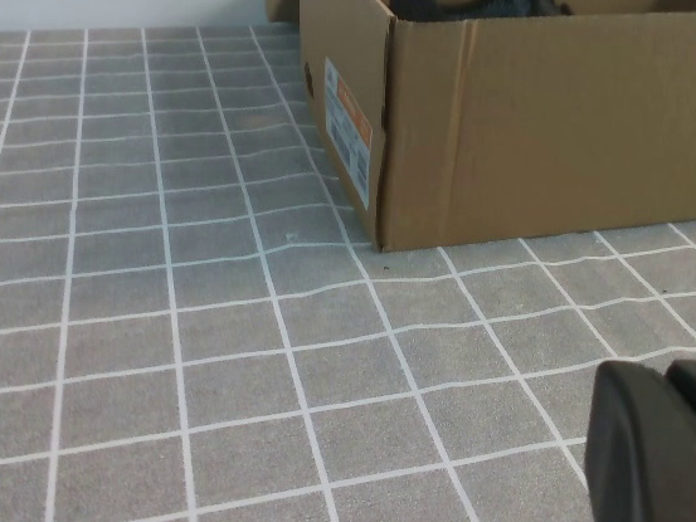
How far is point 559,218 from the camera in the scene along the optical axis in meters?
0.43

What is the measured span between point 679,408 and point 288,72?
566mm

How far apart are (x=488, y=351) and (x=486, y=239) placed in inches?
3.61

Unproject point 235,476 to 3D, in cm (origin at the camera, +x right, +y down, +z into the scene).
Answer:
(-4.2, 8.1, 28.7)

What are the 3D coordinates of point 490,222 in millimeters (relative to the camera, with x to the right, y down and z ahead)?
(78, -21, 417)

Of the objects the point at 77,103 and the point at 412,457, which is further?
the point at 77,103

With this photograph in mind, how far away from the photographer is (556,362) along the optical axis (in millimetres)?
345

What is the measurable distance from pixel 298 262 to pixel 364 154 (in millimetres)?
68

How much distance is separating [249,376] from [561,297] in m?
0.16

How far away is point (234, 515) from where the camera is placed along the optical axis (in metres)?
0.27

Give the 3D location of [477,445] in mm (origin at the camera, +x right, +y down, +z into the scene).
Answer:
(52, 74, 303)

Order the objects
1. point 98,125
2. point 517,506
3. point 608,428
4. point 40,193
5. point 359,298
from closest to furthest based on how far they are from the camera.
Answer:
point 608,428
point 517,506
point 359,298
point 40,193
point 98,125

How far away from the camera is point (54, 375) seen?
329 millimetres

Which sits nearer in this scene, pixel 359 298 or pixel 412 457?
pixel 412 457

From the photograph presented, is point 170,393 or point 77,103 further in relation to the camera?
point 77,103

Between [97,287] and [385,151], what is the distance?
0.516ft

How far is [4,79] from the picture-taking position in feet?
1.93

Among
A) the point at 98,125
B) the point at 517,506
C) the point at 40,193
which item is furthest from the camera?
the point at 98,125

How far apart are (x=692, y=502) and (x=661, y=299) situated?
13.31 inches

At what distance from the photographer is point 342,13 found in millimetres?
422

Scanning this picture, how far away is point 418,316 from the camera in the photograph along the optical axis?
1.208 feet

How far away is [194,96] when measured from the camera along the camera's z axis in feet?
1.90

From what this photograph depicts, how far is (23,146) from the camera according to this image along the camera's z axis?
1.638ft
